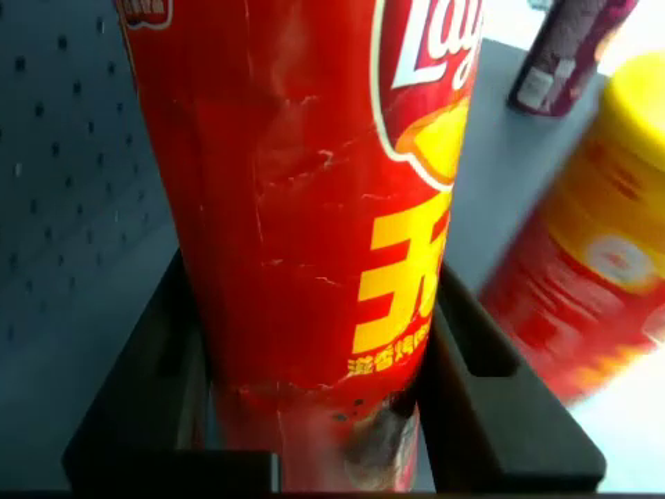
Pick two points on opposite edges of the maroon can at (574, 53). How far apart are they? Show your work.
Physical size: about 6.3 cm
Edges: (540, 32), (596, 67)
Size in pixels = sqrt((596 - 540)^2 + (67 - 32)^2) = 66 px
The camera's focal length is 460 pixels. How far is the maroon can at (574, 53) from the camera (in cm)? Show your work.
Distance from the camera = focal length * physical size / size in pixels = 460 * 6.3 / 66 = 43.9 cm
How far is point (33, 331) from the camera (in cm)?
32.3
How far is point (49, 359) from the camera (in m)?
0.311
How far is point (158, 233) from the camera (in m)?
0.383
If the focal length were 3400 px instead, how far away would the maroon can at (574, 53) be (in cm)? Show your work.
Distance from the camera = focal length * physical size / size in pixels = 3400 * 6.3 / 66 = 324.5 cm
